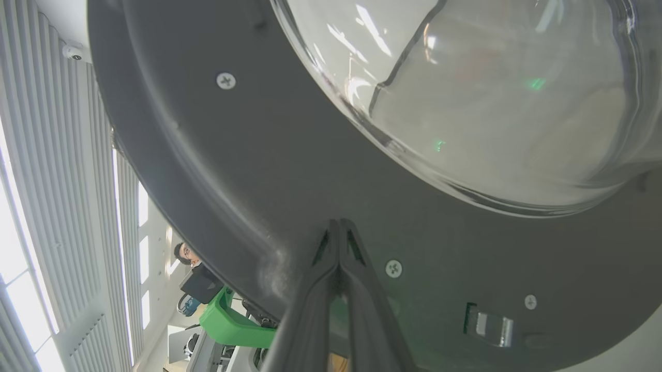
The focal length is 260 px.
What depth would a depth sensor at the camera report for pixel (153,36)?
About 10 cm

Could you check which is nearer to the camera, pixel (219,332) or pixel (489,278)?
Pixel (489,278)

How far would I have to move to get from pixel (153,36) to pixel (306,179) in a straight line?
About 8 cm

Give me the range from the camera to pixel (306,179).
About 10 cm

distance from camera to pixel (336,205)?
About 10 cm

